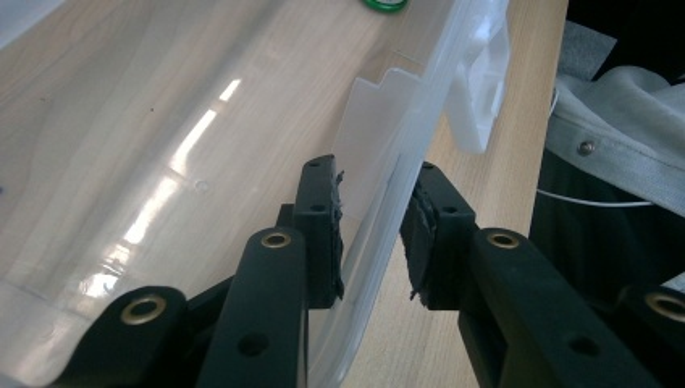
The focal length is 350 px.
Which of these two is further from the camera: the point at [527, 25], the point at [0, 141]? the point at [527, 25]
I want to know how far the point at [469, 299] is from the camera. 7.9 cm
how far between the point at [600, 249] and the point at [498, 76] 11.9 cm
Any idea how far the point at [459, 50] is from the point at [469, 299]? 7.6 cm
Under 8 cm from the camera, the point at [37, 125]? no
In terms of distance from the camera, does the point at [498, 76] exceed the point at [459, 50]? yes
What's the distance to the point at [600, 249] from the camera position? 19.8 cm
Give an estimate of the distance between the point at [37, 125] and the point at [527, 25]. 32.8 cm
